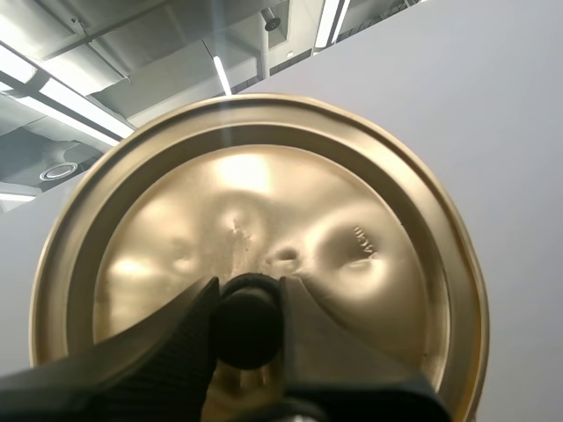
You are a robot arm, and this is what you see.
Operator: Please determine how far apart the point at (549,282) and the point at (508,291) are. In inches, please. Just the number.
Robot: 1.3
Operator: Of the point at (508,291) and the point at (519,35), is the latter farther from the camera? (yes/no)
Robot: yes
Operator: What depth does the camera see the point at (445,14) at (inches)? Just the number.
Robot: 13.7
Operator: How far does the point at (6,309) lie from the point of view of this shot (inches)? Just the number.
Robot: 10.7
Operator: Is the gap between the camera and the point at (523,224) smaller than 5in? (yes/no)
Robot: no
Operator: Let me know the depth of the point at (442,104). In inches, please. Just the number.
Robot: 13.2
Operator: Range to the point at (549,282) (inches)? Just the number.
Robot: 11.3
